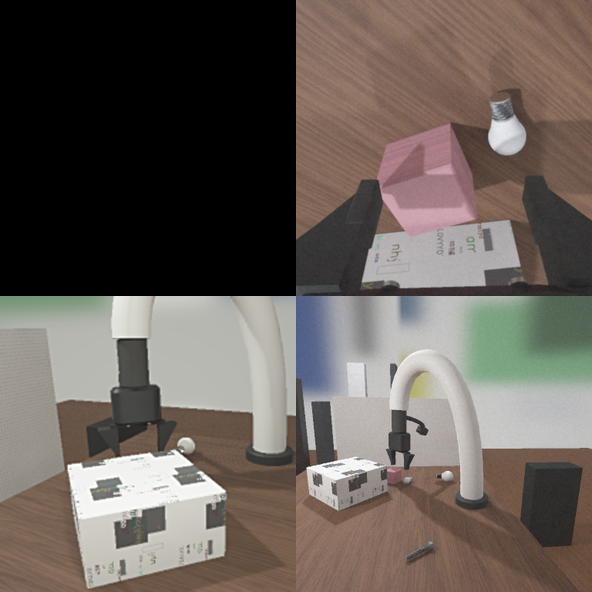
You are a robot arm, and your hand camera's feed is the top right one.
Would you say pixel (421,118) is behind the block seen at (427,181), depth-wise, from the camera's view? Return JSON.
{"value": true}
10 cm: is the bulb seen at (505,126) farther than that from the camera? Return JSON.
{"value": true}
